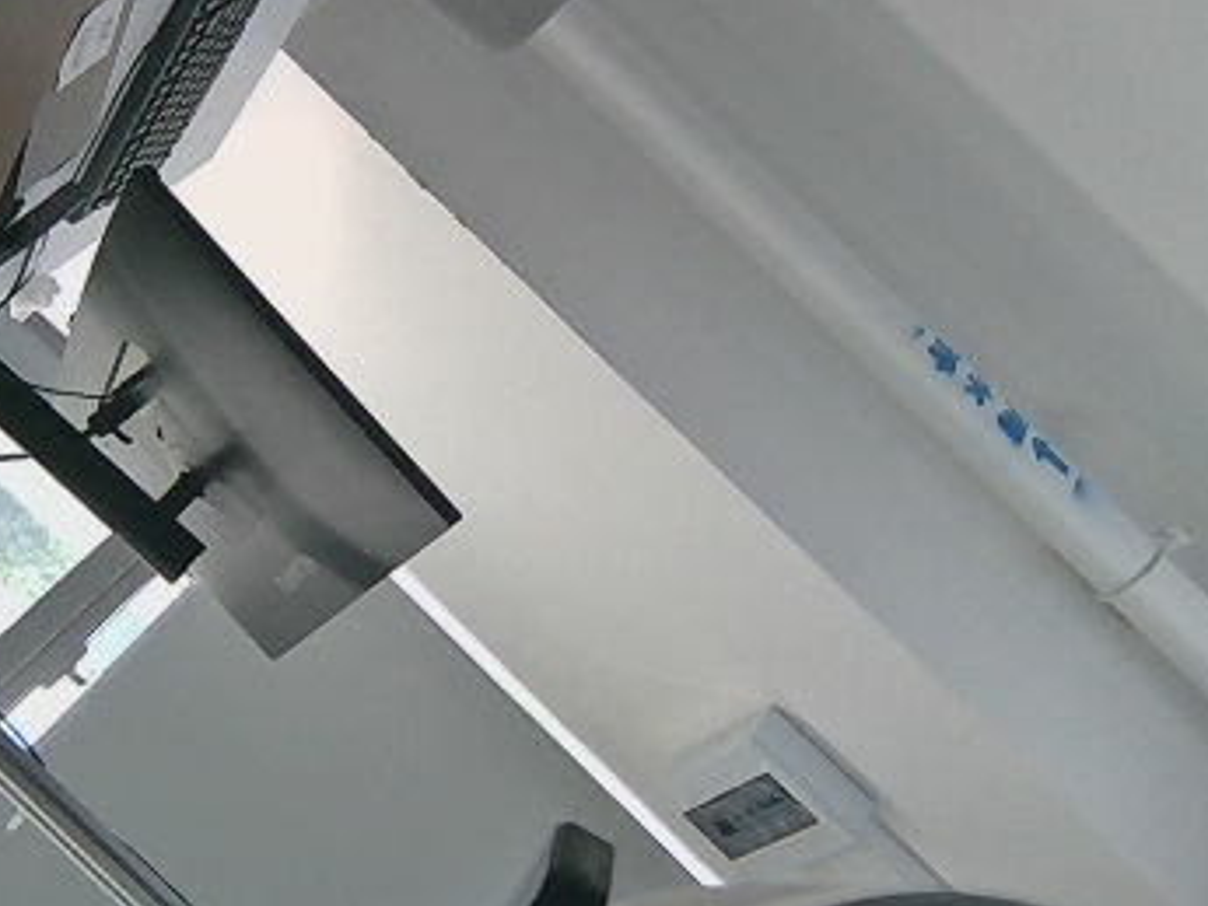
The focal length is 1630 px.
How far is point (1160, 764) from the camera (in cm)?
255.6
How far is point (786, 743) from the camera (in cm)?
266.0
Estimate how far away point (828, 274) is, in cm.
255.1
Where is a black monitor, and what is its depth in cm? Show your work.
Position in the image: (208, 442)
Edge pixels: (82, 310), (347, 603)
Size in the image = sqrt((347 - 82)^2 + (603 - 310)^2) = 395 px
Physical size: about 30.6 cm
Depth = focal length * physical size / size in the image = 1630 * 30.6 / 395 = 126.3 cm
